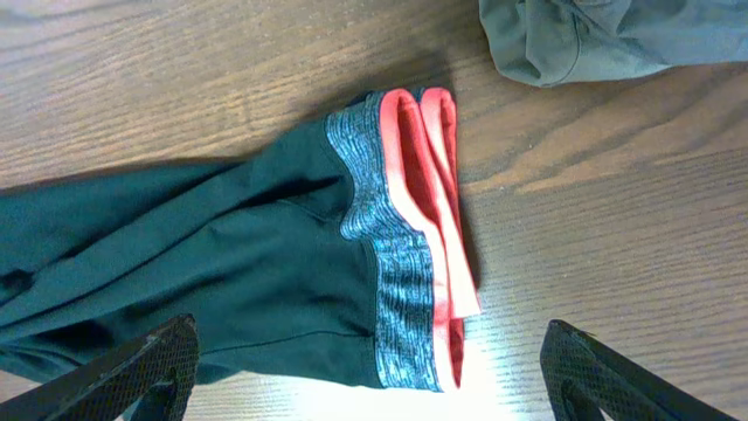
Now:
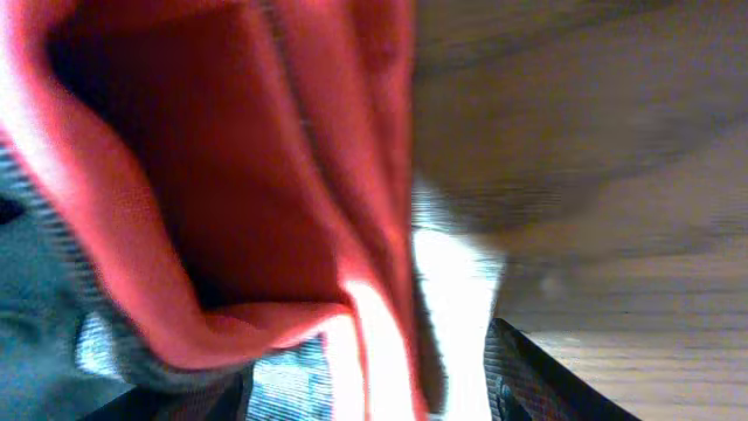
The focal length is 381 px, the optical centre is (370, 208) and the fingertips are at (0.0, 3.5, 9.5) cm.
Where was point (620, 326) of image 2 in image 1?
[535, 212]
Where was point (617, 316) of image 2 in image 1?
[533, 207]
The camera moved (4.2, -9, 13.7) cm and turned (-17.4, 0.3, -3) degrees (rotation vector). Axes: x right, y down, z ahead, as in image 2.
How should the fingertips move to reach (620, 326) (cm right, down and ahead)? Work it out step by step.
Same point in image 1: (535, 212)
Lens distortion: small
Corrected for the turn = (535, 212) rotated by (17.4, -0.3, 3) degrees = (542, 102)
Shift in y = 102 - 326 = -224 px
Pixels from centre = 102 - 208 = -106 px
Depth = (focal length * move down - pixels from centre * move ahead) / shift = (381 * (-9) - (-106) * 13.7) / (-224) = (-3429 - (-1452.2)) / (-224) = -1976.8 / (-224) = 8.8 cm
Right of the camera = (x - centre x) * depth / focal length = (620 - 370) * 8.8 / 381 = 5.8 cm
Down from the camera = (y - centre y) * depth / focal length = (326 - 208) * 8.8 / 381 = 2.7 cm
Offset = (right, down, depth) - fingertips = (5.8, 2.7, 8.8) - (0.0, 3.5, 9.5) = (5.8, -0.8, -0.7) cm
If I closed now, would that point be between the fingertips? no
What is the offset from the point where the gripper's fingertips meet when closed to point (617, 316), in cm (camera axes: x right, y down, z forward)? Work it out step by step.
Same point in image 1: (533, 207)
Lens distortion: small
Corrected for the turn = (533, 207) rotated by (17.4, -0.3, 3) degrees = (541, 97)
Shift in y = 97 - 316 = -219 px
Pixels from centre = 97 - 208 = -111 px
Depth = (focal length * move down - pixels from centre * move ahead) / shift = (381 * (-9) - (-111) * 13.7) / (-219) = (-3429 - (-1520.7)) / (-219) = -1908.3 / (-219) = 8.7 cm
Right of the camera = (x - centre x) * depth / focal length = (617 - 370) * 8.7 / 381 = 5.6 cm
Down from the camera = (y - centre y) * depth / focal length = (316 - 208) * 8.7 / 381 = 2.5 cm
Offset = (right, down, depth) - fingertips = (5.6, 2.5, 8.7) - (0.0, 3.5, 9.5) = (5.6, -1.0, -0.8) cm
If I closed now, would that point be between the fingertips? no
